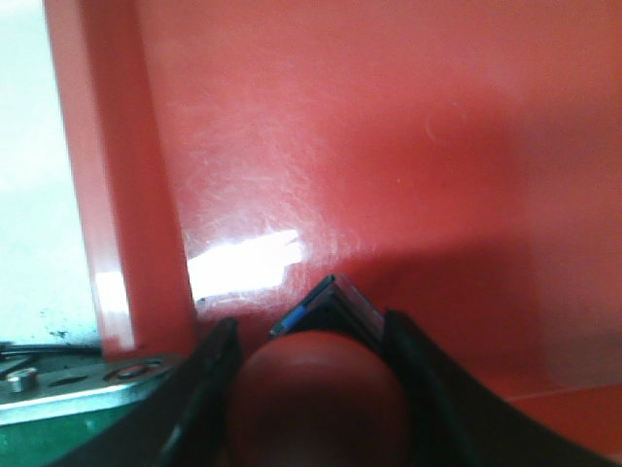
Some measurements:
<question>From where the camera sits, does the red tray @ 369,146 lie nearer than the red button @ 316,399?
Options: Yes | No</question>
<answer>No</answer>
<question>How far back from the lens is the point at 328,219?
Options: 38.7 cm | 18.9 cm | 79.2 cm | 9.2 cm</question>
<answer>18.9 cm</answer>
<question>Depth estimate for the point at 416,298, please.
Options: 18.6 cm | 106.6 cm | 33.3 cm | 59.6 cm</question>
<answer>18.6 cm</answer>
